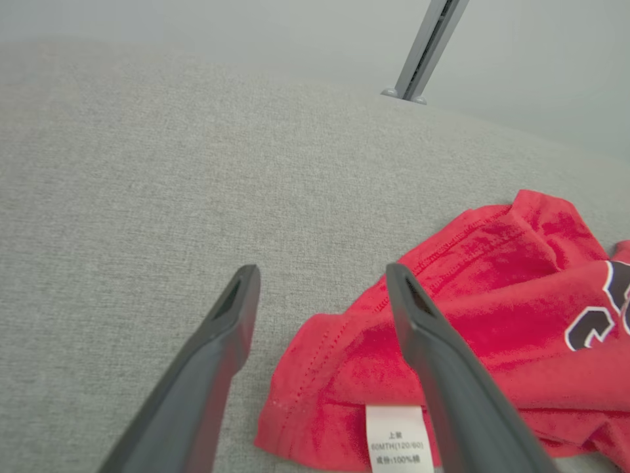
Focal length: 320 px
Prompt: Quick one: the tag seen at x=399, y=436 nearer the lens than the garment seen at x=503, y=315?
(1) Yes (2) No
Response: (1)

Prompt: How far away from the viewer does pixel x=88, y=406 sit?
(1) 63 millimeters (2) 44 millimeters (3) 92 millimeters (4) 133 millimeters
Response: (4)

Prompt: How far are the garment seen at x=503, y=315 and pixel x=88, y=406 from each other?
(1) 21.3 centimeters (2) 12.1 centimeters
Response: (1)

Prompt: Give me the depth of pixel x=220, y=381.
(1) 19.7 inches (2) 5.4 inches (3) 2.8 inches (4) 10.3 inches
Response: (3)

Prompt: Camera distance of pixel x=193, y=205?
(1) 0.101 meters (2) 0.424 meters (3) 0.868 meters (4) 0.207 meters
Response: (4)

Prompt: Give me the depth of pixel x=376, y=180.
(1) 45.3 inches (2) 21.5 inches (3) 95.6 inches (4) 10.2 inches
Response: (4)

